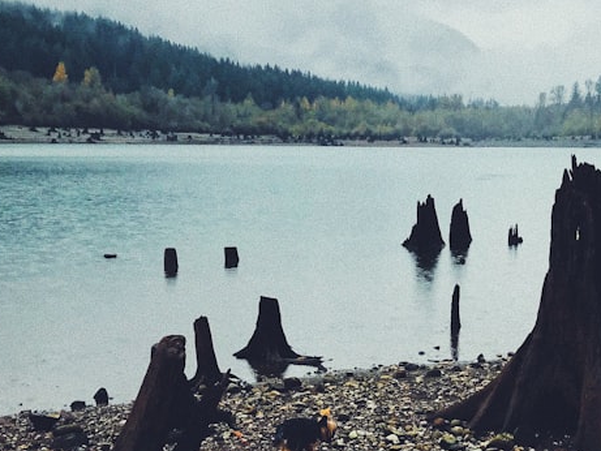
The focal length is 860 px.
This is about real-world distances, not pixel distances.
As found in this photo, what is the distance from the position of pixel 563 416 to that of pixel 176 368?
7.07 metres

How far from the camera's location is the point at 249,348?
24048 mm

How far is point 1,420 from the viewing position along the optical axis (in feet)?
57.6

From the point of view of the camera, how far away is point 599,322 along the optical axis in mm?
13155

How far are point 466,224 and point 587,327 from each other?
128ft

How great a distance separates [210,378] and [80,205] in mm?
62451

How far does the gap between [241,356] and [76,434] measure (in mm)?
9643

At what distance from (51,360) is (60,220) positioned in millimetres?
42711

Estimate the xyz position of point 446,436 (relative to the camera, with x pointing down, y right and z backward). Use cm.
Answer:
(349, 242, -1381)

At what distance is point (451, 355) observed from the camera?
24.6 m

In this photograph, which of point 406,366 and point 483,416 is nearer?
point 483,416

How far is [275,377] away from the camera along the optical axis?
22.2 metres

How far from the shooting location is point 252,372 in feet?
75.1

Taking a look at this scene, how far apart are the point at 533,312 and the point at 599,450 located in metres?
20.7

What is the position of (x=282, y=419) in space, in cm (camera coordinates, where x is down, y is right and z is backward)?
(359, -34, -1571)

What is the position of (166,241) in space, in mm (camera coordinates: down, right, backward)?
(1156, -8509, -56206)

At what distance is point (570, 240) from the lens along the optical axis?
13658mm

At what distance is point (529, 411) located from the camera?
533 inches

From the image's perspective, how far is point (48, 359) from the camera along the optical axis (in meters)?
25.3
